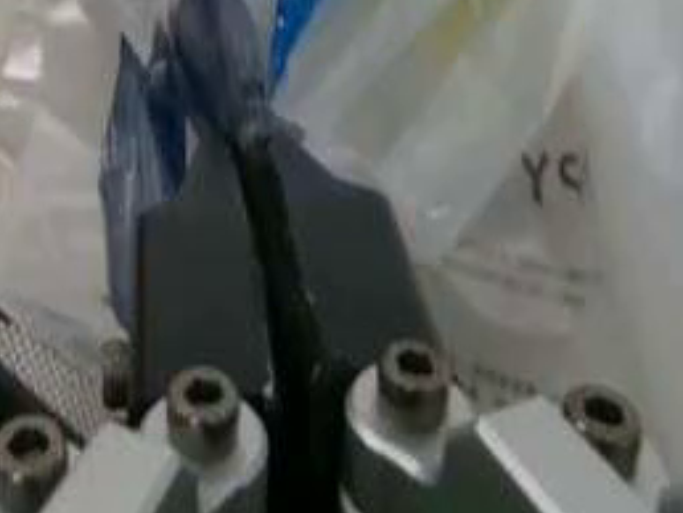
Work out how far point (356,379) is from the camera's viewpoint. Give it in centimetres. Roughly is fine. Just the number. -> 10
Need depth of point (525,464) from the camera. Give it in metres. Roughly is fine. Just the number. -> 0.08
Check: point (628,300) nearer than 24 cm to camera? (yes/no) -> No
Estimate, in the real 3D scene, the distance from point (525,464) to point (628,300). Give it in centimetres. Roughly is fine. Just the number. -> 31
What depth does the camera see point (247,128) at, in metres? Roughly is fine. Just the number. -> 0.14
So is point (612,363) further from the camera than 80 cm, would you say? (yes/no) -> No
